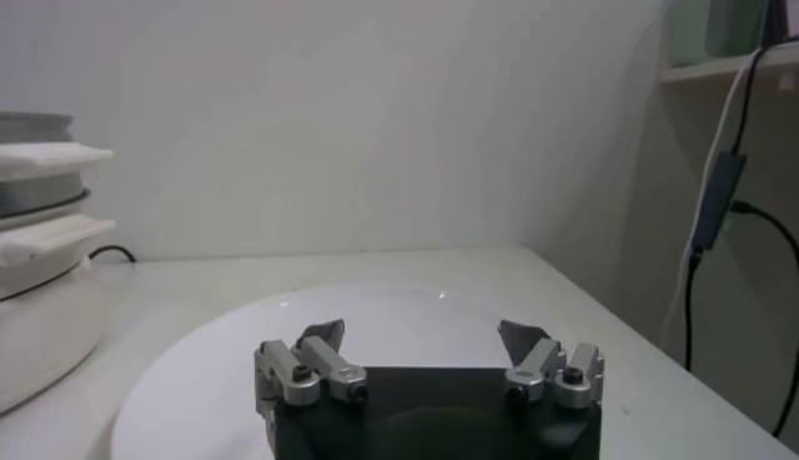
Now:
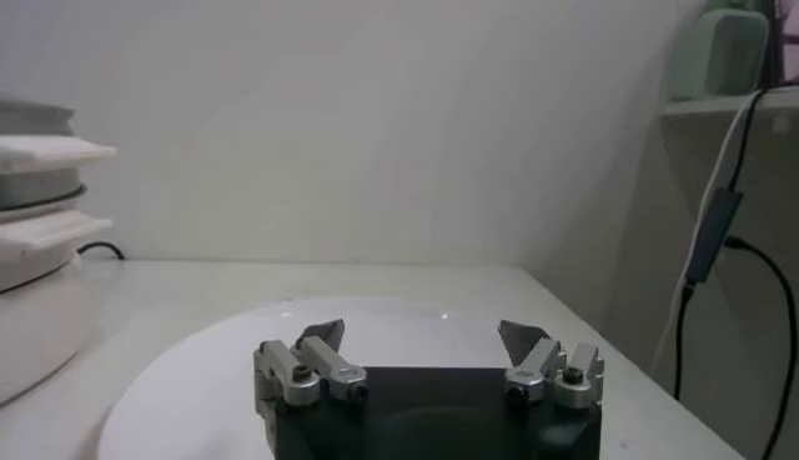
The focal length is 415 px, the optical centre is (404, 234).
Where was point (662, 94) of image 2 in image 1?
[661, 60]
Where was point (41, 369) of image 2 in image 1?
[59, 368]
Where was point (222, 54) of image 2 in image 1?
[214, 50]
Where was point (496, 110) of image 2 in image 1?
[491, 88]
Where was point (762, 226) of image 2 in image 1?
[770, 189]
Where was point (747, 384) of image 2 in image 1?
[760, 349]
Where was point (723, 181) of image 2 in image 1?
[726, 145]
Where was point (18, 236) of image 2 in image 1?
[23, 241]
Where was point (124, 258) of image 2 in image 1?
[134, 260]
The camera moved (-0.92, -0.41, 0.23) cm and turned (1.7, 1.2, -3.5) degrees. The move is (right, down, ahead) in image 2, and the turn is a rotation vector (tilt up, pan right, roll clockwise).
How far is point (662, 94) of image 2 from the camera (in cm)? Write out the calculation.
Same point in image 1: (661, 60)
Lens distortion: small
Without the rotation = (661, 60) rotated by (-1.7, -1.2, 3.5) degrees = (656, 92)
Parallax in x = 656 - 662 = -6 px, too small to triangulate
Depth by eye ≈ 68.9 cm
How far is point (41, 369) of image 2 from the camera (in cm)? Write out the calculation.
Same point in image 1: (59, 368)
Lens distortion: small
Without the rotation = (59, 368) rotated by (-1.7, -1.2, 3.5) degrees = (32, 362)
Parallax in x = 32 - 41 = -9 px, too small to triangulate
Depth by eye ≈ 32.5 cm
